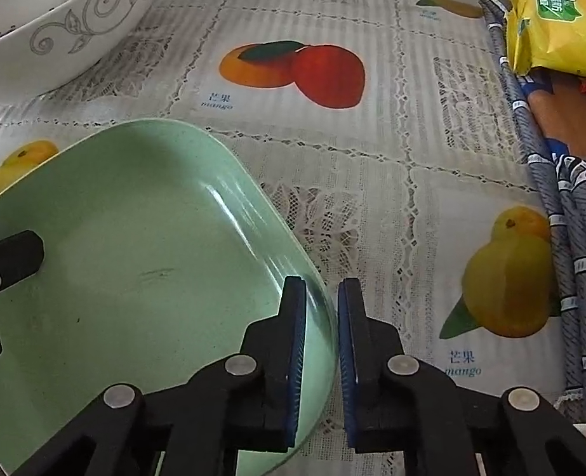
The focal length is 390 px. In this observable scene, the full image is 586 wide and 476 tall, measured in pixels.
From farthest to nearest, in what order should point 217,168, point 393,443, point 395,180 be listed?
point 395,180
point 217,168
point 393,443

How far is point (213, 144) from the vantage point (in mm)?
146

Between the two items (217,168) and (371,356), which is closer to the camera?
(371,356)

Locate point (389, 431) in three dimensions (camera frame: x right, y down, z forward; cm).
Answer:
(1.8, 3.9, 6.9)

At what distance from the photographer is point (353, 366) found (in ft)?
0.271

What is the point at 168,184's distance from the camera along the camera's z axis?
0.161 m

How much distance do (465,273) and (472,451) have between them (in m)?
0.117

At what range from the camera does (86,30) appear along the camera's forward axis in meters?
0.151

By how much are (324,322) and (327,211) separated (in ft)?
0.193

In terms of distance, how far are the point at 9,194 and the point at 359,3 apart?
0.824ft

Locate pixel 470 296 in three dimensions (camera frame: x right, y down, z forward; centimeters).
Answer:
(7.6, 2.7, 15.6)

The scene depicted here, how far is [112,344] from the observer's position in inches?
5.61

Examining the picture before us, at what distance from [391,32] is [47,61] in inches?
8.28

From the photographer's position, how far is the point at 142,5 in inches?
7.01

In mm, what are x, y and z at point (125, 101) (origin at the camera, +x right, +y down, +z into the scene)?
(-93, -72, 191)

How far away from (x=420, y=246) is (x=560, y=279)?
7.2 cm

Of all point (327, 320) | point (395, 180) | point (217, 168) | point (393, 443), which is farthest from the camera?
point (395, 180)

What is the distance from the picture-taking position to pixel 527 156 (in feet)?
0.620

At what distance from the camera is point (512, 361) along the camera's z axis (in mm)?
145

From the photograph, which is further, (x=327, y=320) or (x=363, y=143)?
(x=363, y=143)

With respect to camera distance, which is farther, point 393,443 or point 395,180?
point 395,180

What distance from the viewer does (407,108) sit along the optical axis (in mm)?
200

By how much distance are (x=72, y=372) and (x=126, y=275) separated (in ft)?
0.160
